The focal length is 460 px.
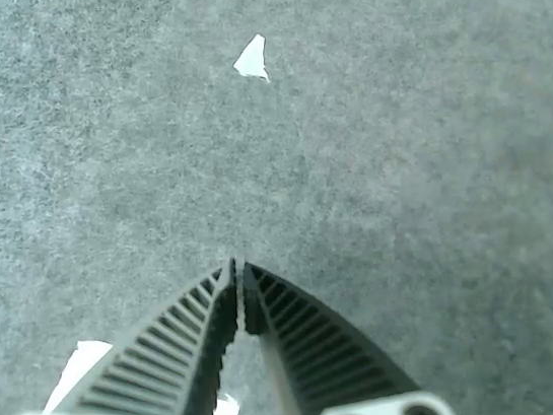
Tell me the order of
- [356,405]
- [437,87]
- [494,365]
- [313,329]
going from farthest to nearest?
1. [437,87]
2. [494,365]
3. [313,329]
4. [356,405]

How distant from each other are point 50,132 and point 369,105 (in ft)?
0.440

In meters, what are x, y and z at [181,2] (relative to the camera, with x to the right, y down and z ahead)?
(-0.042, -0.091, 0.202)

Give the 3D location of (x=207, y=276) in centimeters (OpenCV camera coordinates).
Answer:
(-1.9, 1.9, 12.5)

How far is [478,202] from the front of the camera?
0.175 meters

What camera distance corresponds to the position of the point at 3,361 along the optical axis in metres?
0.173

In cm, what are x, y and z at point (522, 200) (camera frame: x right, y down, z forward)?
(9.2, -0.3, 17.4)

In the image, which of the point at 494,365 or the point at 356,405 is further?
the point at 494,365

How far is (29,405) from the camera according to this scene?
6.65 inches

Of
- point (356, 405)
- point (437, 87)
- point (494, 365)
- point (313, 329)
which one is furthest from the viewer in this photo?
point (437, 87)

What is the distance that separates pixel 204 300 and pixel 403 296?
8.4 centimetres

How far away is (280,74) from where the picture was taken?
191 millimetres

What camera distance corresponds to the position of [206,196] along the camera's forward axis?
0.182m

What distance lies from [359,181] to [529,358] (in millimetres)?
86

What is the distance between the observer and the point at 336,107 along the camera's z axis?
18.6 centimetres

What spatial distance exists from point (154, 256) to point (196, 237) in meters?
0.018

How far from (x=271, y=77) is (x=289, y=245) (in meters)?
0.071

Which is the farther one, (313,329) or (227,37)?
(227,37)

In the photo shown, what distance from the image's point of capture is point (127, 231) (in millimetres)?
181

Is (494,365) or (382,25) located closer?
(494,365)

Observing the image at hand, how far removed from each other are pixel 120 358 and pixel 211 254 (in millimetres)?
84

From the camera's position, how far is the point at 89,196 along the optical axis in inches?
7.29

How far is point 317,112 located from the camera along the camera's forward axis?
0.612ft
